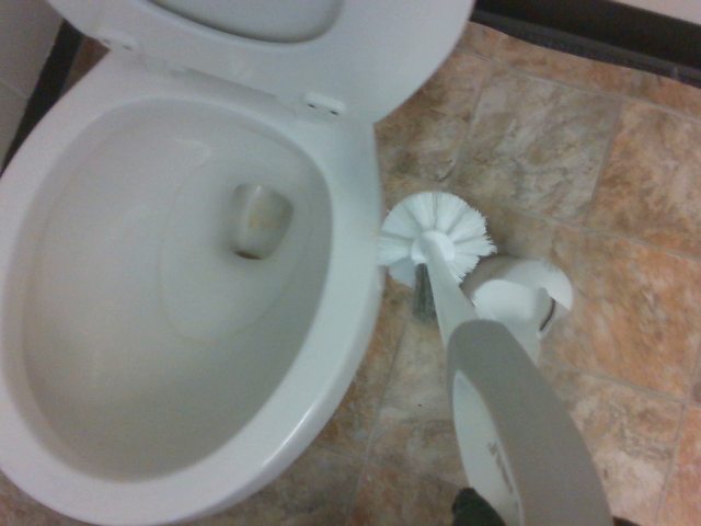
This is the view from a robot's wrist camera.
what depth is the spot at (x=663, y=134) at
=> 95.1 cm
Tell me the distance between the camera and the spot at (x=432, y=168).
=> 96.3 cm
Not the pixel distance, the real one: how far is the spot at (x=33, y=455) from the spot at (x=122, y=500)?
=> 9.2 cm
Which has the lower depth value, the spot at (x=403, y=351) or the spot at (x=122, y=500)?
=> the spot at (x=122, y=500)
Which lies at the greater depth: the spot at (x=33, y=455) or the spot at (x=616, y=36)?
=> the spot at (x=616, y=36)
